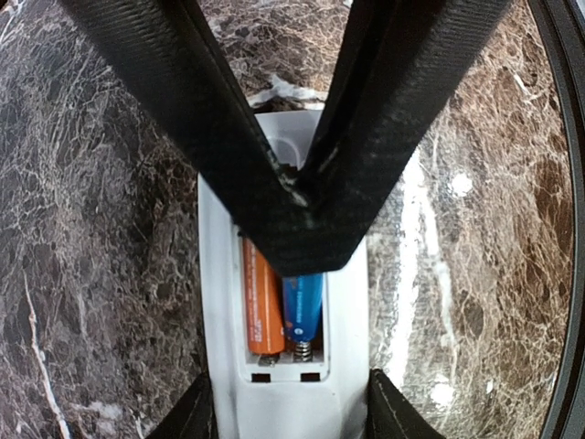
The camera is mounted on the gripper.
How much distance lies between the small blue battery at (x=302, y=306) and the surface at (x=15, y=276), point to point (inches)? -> 5.2
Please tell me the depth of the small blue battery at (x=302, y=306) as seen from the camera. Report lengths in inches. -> 3.1
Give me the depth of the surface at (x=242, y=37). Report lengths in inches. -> 4.4
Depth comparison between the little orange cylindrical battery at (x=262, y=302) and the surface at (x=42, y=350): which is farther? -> surface at (x=42, y=350)
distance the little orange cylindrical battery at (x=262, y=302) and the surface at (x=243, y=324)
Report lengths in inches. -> 0.3
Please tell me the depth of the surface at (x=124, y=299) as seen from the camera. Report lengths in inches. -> 4.0
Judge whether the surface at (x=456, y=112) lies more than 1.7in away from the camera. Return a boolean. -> true
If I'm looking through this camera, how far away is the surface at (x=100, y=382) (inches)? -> 3.9
